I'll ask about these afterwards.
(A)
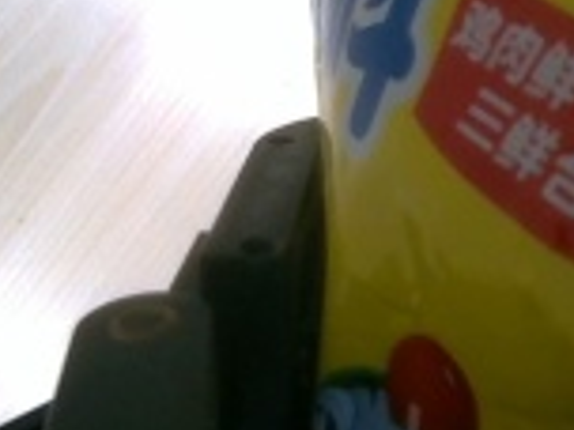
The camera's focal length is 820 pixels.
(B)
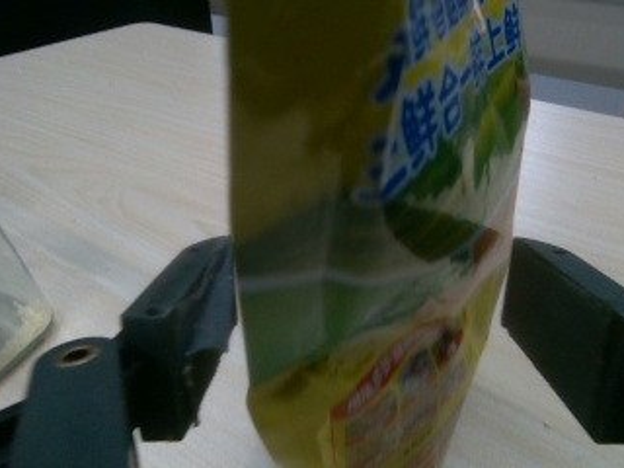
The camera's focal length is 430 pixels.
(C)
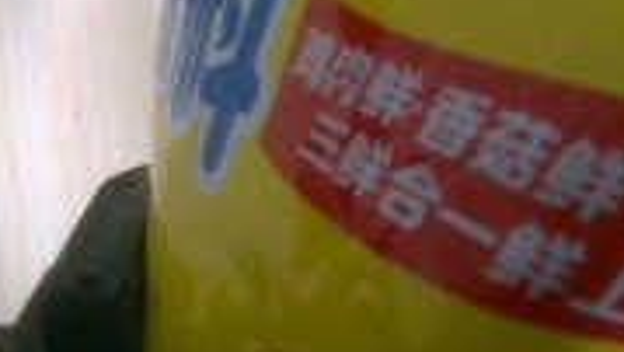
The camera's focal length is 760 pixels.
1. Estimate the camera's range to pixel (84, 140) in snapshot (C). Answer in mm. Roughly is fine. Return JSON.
{"estimate_mm": 213}
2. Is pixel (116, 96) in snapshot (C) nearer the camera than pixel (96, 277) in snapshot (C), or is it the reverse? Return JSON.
{"estimate": "pixel (96, 277) in snapshot (C)"}
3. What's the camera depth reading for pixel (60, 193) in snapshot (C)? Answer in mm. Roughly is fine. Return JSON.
{"estimate_mm": 204}
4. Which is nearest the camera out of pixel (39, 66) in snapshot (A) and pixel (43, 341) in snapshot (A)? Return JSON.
{"estimate": "pixel (39, 66) in snapshot (A)"}
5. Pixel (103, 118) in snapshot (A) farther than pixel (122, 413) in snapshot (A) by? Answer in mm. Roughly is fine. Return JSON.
{"estimate_mm": 241}
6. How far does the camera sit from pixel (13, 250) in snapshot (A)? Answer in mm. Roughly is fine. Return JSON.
{"estimate_mm": 321}
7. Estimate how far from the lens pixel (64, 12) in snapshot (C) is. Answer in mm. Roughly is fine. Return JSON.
{"estimate_mm": 214}
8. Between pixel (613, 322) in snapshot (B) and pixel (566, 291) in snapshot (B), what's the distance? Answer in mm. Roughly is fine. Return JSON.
{"estimate_mm": 11}
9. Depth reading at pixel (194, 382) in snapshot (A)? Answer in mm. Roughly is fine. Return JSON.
{"estimate_mm": 72}
